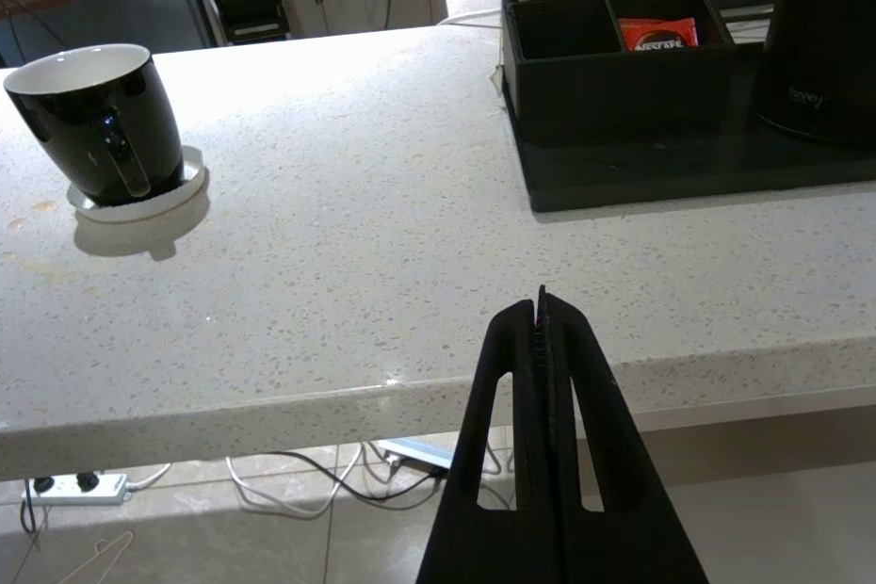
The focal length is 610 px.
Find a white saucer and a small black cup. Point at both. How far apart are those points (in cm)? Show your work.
White saucer: at (160, 205), depth ≈ 40.7 cm
Small black cup: at (102, 118), depth ≈ 37.4 cm
Difference across the image ≈ 5.1 cm
Depth difference = 40.7 - 37.4 = 3.3 cm
Distance = sqrt(difference across the image^2 + depth difference^2) = sqrt(5.1^2 + 3.3^2) = 6.1 cm
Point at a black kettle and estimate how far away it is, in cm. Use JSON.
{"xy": [863, 66], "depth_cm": 38.8}
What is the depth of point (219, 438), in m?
0.293
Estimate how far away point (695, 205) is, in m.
0.370
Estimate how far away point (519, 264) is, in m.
0.340
